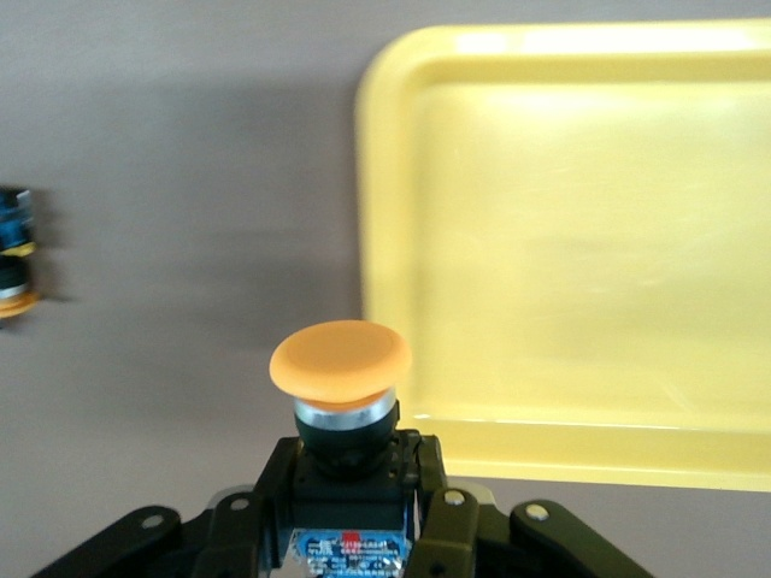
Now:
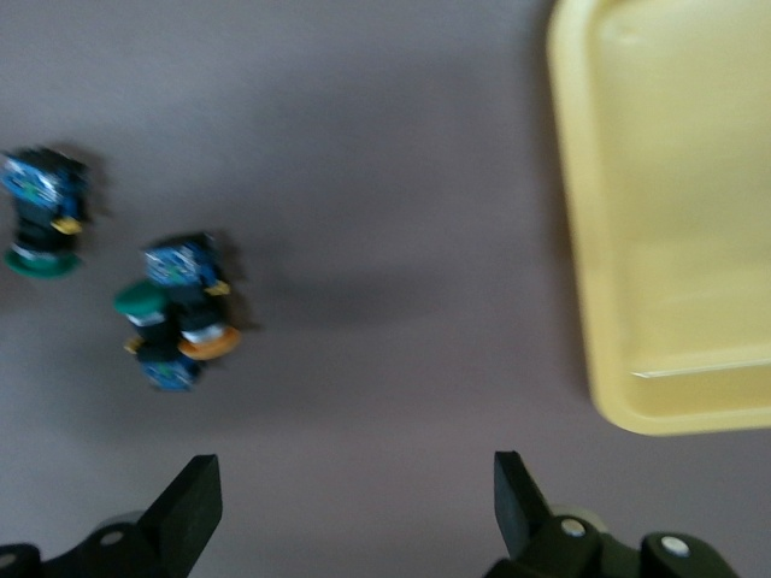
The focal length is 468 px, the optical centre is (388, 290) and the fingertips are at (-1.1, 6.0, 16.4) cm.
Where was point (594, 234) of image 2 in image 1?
[384, 277]
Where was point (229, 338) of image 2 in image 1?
[17, 304]
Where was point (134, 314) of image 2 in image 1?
out of view
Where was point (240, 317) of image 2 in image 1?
[46, 283]
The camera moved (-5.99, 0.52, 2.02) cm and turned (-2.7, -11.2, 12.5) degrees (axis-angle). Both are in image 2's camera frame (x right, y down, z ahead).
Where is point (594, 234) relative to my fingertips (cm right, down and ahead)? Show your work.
Match in image 1: (384, 277)
Lens distortion: small
With the camera's turn undone = (384, 277) rotated by (2.7, 11.2, -12.5) degrees = (471, 246)
Disparity in x = 471 - 594 = -123 px
Pixels from centre = 471 - 388 = 83 px
Depth = (focal length × move right - pixels from centre × move ahead) / disparity = (468 × (-5.99) - 83 × 2.02) / (-123) = (-2803.32 - 167.66) / (-123) = -2970.98 / (-123) = 24.2 cm
Right of the camera = (x - centre x) × depth / focal length = (594 - 388) × 24.2 / 468 = 10.7 cm
Down from the camera = (y - centre y) × depth / focal length = (234 - 290) × 24.2 / 468 = -2.9 cm
Offset = (right, down, depth) - fingertips = (10.7, -2.9, 24.2) - (-1.1, 6.0, 16.4) = (11.8, -8.9, 7.8) cm
Is that point where the fingertips would close? no
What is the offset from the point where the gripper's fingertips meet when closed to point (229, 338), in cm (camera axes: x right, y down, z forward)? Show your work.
Match in image 1: (17, 304)
Lens distortion: small
With the camera's turn undone = (17, 304) rotated by (2.7, 11.2, -12.5) degrees = (156, 343)
Disparity in x = 156 - 229 = -73 px
Pixels from centre = 156 - 388 = -232 px
Depth = (focal length × move right - pixels from centre × move ahead) / disparity = (468 × (-5.99) - (-232) × 2.02) / (-73) = (-2803.32 - (-468.64)) / (-73) = -2334.68 / (-73) = 32.0 cm
Right of the camera = (x - centre x) × depth / focal length = (229 - 388) × 32.0 / 468 = -10.9 cm
Down from the camera = (y - centre y) × depth / focal length = (338 - 290) × 32.0 / 468 = 3.3 cm
Offset = (right, down, depth) - fingertips = (-10.9, 3.3, 32.0) - (-1.1, 6.0, 16.4) = (-9.8, -2.7, 15.6) cm
Is that point where the fingertips would close? no
